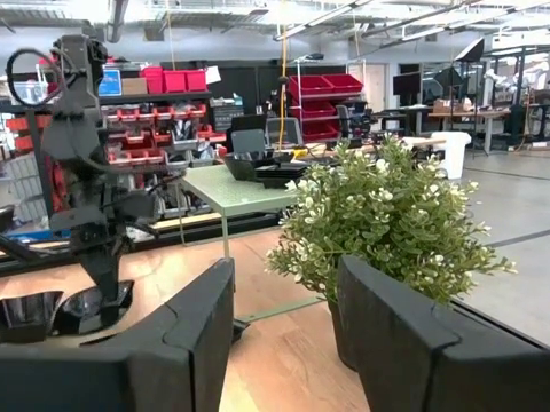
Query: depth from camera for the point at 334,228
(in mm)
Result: Close to 308 mm.
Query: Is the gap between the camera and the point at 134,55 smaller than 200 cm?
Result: No.
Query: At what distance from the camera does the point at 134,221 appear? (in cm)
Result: The depth is 48.5 cm.
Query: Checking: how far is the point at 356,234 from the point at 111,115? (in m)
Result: I get 2.047 m.
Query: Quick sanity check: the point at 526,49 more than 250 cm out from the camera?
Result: Yes.
